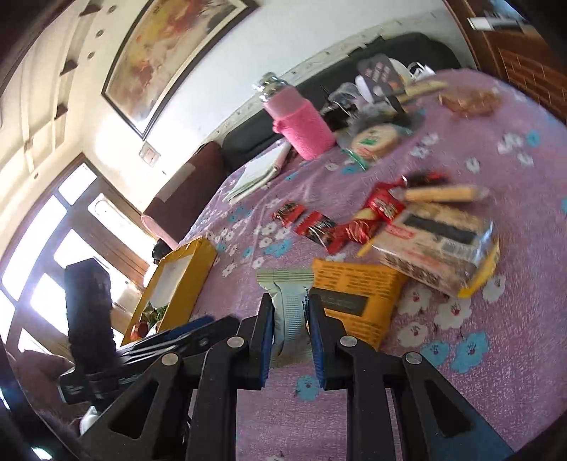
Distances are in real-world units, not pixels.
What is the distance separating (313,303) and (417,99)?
42.6 centimetres

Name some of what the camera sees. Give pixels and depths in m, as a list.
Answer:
- white packet (289,301): 0.118 m

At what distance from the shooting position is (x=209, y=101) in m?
1.513

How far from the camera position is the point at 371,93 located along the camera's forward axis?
10.45 inches

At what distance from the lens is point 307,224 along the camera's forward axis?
248mm

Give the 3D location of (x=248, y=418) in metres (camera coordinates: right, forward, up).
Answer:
(-0.036, 0.143, -0.152)

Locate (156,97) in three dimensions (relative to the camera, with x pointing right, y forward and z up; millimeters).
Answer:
(-1287, 1465, 1424)

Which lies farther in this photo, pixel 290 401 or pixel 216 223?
pixel 216 223

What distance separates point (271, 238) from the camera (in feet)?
1.002

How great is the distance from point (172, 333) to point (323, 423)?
0.165 meters

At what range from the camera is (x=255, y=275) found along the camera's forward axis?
0.273m

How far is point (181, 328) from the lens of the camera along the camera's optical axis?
204mm

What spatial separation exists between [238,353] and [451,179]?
0.729 ft

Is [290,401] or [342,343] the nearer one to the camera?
[342,343]

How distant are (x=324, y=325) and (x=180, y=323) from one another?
0.288m

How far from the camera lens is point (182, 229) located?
1.429 m

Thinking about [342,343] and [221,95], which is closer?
[342,343]

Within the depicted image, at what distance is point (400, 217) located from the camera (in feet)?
0.510
